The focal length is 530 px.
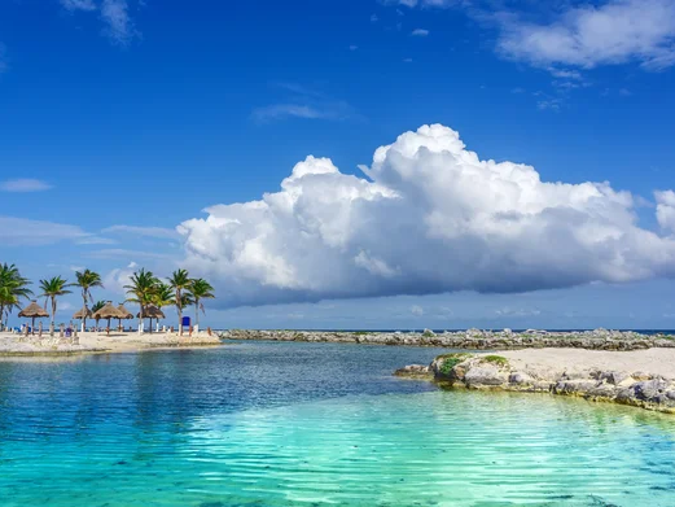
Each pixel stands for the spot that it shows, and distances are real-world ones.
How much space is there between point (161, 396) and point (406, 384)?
17.4 meters

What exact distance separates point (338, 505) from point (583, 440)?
1133 cm

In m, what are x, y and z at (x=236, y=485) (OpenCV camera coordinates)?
(-2.63, 6.04, 13.77)

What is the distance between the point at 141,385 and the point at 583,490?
31798mm

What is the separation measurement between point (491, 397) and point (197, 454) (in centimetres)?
1983

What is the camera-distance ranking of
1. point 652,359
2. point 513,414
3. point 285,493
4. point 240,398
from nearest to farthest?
point 285,493
point 513,414
point 240,398
point 652,359

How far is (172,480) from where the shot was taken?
14.2 meters

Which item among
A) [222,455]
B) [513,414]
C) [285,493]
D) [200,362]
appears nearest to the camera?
[285,493]

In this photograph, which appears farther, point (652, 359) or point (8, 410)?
point (652, 359)

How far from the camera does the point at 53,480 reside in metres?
14.2

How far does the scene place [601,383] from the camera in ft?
102

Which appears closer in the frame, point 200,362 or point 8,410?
point 8,410

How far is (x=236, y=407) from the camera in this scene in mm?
27912

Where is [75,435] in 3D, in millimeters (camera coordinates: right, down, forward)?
(-9957, 6912, 19994)

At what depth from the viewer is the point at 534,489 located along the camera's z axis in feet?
44.0

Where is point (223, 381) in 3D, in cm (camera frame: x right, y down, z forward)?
(-894, 1007, 4146)

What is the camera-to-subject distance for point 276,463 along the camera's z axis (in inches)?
628

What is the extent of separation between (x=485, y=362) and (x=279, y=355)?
44046 mm

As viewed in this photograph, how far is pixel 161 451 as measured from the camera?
17.5 meters

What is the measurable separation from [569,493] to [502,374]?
23852 mm

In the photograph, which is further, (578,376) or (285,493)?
(578,376)

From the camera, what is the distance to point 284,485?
13769 mm

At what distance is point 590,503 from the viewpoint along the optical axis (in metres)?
12.4
